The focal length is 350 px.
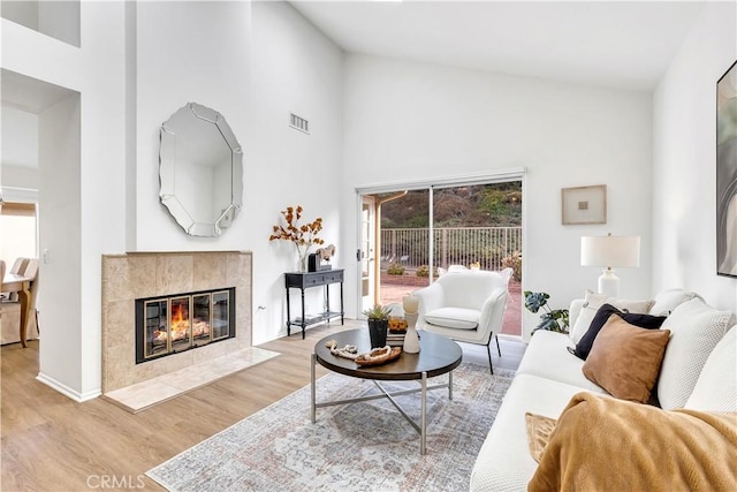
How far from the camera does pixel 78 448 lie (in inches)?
76.2

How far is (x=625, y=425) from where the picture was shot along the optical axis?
27.4 inches

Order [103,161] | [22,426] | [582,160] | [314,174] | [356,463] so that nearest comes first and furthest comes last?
[356,463] → [22,426] → [103,161] → [582,160] → [314,174]

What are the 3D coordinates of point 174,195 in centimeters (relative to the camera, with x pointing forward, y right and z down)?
(296, -162, -42)

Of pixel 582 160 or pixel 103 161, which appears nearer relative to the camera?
pixel 103 161

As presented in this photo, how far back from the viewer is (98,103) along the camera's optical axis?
2578 mm

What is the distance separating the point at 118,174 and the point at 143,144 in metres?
0.30

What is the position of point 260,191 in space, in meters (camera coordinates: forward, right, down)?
(4.06, -1.24, -0.62)

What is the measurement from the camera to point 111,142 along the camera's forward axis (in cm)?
266

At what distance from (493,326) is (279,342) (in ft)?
7.68

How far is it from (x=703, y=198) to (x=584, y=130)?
6.04 ft

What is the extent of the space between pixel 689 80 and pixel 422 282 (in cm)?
325

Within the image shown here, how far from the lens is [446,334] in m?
3.28

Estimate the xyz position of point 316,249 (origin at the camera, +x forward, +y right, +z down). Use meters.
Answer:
(4.80, -0.71, 0.05)

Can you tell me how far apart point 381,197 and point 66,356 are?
387 cm

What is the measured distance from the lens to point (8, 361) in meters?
3.26

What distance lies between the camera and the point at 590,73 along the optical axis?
3.28m

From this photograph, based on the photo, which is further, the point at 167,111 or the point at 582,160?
the point at 582,160

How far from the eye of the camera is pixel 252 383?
287cm

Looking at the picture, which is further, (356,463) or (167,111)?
(167,111)

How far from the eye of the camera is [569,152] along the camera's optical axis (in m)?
3.72

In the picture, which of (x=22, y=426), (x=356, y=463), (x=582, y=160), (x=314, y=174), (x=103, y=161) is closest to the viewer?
(x=356, y=463)

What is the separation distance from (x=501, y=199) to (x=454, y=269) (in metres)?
1.01
